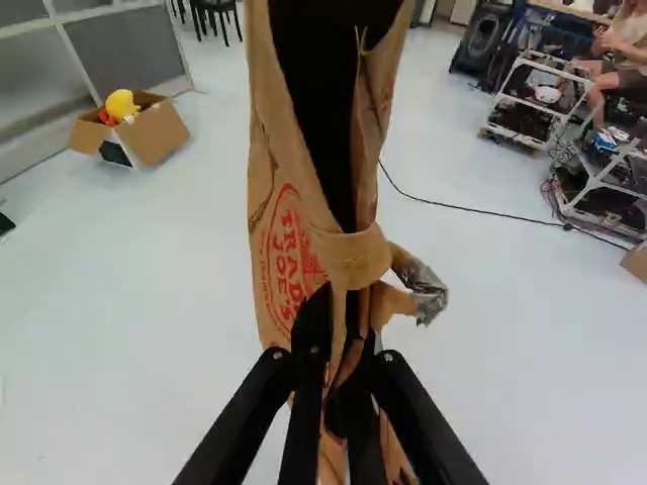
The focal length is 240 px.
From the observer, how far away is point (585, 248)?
1.431 metres

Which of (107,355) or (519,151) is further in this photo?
(519,151)

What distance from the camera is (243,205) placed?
1.447 metres

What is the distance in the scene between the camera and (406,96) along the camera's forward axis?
107.74 inches

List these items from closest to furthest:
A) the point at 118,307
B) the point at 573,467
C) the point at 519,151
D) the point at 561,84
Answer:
1. the point at 573,467
2. the point at 118,307
3. the point at 561,84
4. the point at 519,151

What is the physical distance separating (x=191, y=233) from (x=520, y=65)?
101.63 inches

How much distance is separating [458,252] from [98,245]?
1.877m

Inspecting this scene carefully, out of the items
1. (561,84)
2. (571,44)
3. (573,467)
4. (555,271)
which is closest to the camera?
(573,467)

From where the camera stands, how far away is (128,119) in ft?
4.373

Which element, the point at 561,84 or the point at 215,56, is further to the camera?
the point at 215,56

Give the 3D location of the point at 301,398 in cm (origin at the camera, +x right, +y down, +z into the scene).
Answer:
(-1.3, 6.3, 10.4)

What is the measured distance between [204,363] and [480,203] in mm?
1796

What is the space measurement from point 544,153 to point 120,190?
3.309 metres

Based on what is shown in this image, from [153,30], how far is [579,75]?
10.865ft

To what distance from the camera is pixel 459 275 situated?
1.238 meters

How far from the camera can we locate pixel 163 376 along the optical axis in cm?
87.0

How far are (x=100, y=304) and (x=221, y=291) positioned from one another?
1.627 ft

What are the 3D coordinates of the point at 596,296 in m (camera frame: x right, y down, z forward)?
(1.372, 0.233, 1.214)

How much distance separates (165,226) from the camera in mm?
1310

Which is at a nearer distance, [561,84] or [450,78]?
[561,84]

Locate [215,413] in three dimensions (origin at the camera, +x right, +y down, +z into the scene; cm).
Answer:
(-39.2, 54.8, 81.1)

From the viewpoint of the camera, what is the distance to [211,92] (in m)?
2.441

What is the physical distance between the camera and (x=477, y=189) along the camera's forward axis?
1.713m
